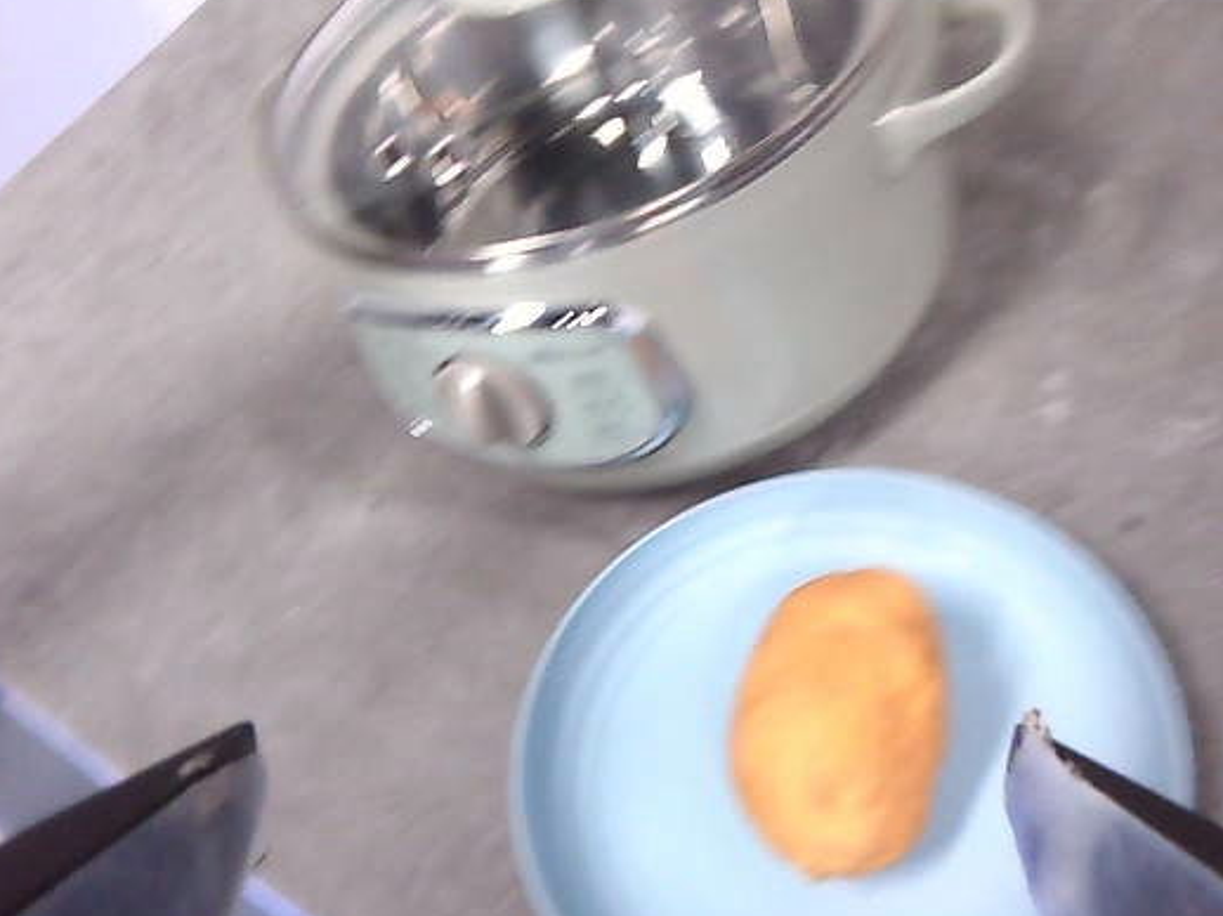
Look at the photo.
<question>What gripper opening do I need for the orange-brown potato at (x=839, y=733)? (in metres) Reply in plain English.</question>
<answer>Measured across, the orange-brown potato at (x=839, y=733) comes to 0.058 metres.</answer>
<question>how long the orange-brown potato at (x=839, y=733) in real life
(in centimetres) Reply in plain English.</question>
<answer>The overall length of the orange-brown potato at (x=839, y=733) works out to 8.6 centimetres.</answer>
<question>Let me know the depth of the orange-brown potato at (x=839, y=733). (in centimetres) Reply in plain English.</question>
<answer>Relative to the camera, the orange-brown potato at (x=839, y=733) sits at a depth of 28.9 centimetres.</answer>
